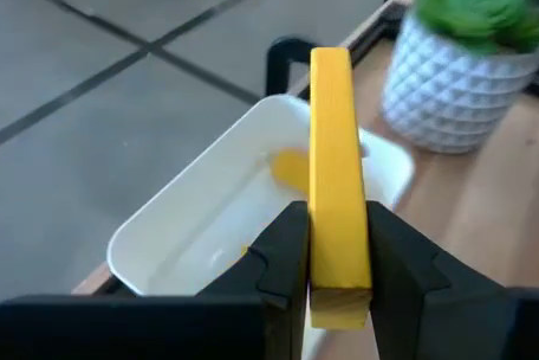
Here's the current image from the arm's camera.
Measured from the camera, the farther of the white bin seen at (215,223) and the yellow bar seen at (332,152) is the white bin.
